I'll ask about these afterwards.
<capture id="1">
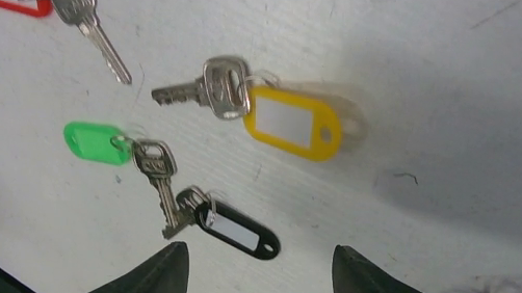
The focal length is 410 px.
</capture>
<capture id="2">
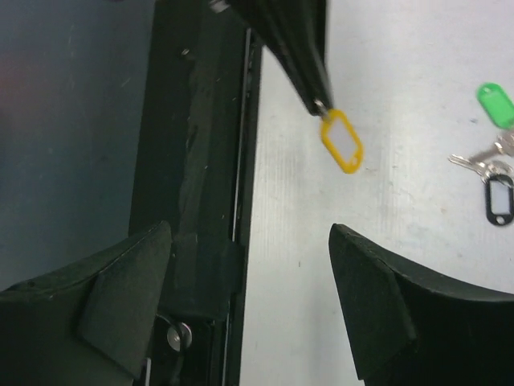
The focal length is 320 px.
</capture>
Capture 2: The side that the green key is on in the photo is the right.
